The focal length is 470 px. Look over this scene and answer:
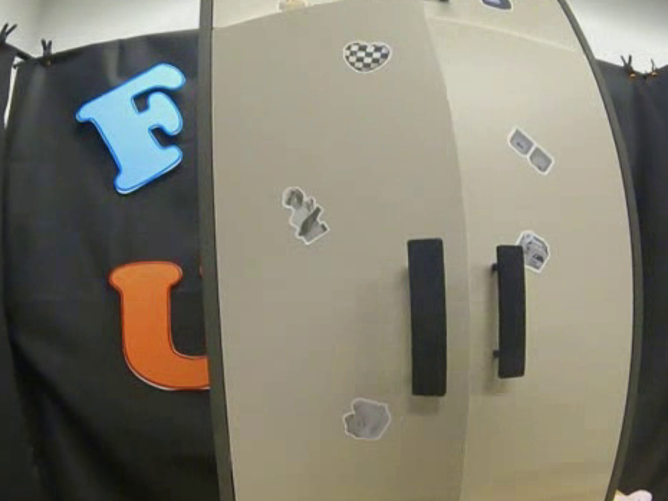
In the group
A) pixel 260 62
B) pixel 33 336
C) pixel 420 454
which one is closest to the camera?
pixel 420 454

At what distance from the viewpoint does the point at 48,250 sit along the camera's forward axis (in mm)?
838

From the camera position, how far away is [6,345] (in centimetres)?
74.1

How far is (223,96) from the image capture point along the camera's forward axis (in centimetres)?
46.5

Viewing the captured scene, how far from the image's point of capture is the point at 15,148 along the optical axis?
2.763ft

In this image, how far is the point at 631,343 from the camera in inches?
17.61

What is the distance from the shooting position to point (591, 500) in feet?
1.366

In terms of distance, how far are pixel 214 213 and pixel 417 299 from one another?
221 mm

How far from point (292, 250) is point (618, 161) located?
0.413m

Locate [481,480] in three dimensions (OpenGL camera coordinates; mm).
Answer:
(148, -237, -367)

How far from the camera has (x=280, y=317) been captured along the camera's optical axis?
412 millimetres

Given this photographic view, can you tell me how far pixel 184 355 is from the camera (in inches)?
34.93

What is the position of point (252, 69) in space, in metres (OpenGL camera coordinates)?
(-0.080, 0.226, -0.456)

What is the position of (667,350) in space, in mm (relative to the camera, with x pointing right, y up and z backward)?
(920, -243, -985)

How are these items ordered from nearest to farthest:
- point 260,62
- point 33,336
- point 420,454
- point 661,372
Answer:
point 420,454
point 260,62
point 33,336
point 661,372

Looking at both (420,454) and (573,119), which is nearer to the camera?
(420,454)

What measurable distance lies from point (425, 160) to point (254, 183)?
162 mm

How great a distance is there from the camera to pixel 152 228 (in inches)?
37.12

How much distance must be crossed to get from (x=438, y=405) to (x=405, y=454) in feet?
0.196

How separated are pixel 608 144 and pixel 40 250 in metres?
1.015

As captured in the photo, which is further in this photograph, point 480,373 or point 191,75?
point 191,75

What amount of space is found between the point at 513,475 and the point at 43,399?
2.949ft

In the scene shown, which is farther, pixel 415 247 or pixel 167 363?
pixel 167 363
